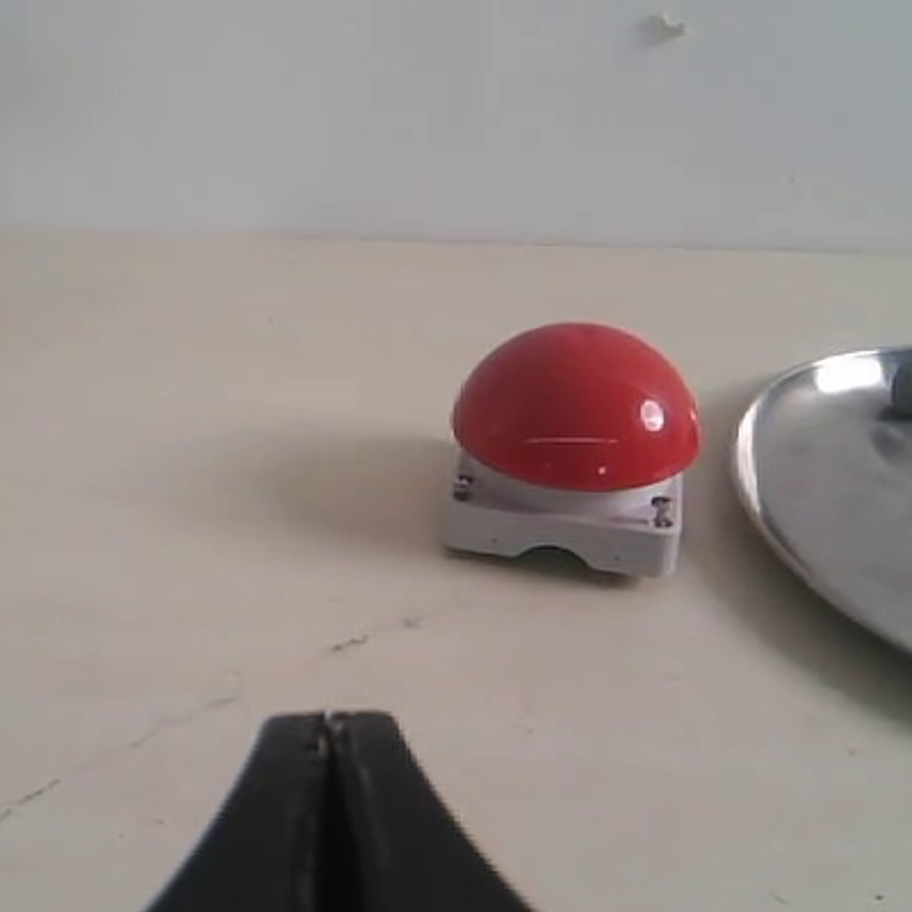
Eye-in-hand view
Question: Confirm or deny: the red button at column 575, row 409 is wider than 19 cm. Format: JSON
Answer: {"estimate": false}

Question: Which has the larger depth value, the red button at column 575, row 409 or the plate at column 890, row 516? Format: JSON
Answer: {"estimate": "plate"}

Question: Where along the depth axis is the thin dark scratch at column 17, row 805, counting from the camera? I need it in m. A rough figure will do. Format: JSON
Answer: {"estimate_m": 0.32}

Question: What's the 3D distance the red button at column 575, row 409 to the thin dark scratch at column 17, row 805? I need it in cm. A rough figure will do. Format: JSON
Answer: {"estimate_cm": 20}

